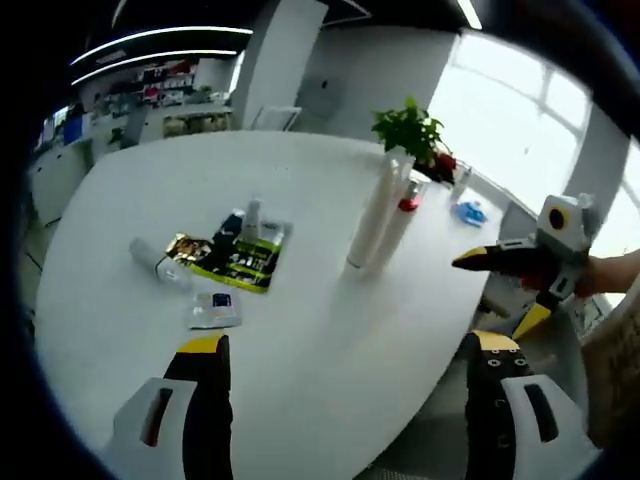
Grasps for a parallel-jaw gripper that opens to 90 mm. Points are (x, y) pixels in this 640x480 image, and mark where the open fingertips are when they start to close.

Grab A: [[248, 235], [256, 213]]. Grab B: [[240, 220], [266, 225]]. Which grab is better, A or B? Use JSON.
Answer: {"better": "B", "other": "too_narrow"}

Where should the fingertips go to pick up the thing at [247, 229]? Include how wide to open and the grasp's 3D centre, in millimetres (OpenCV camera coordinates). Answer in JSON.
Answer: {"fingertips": [[239, 223], [265, 224]], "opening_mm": 47, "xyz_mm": [-148, -38, 332]}

